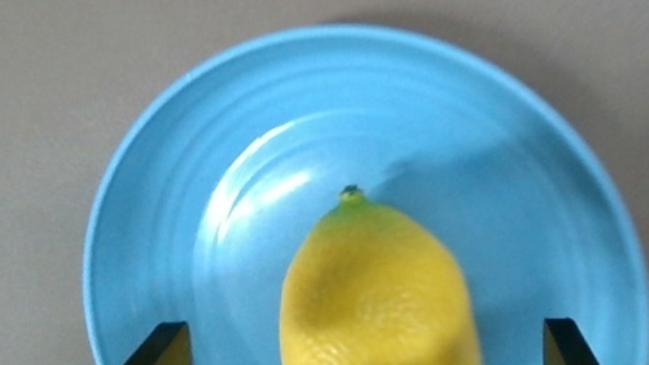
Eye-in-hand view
Query: What's the straight-line gap from fingertip to the lemon?
Result: around 0.4 cm
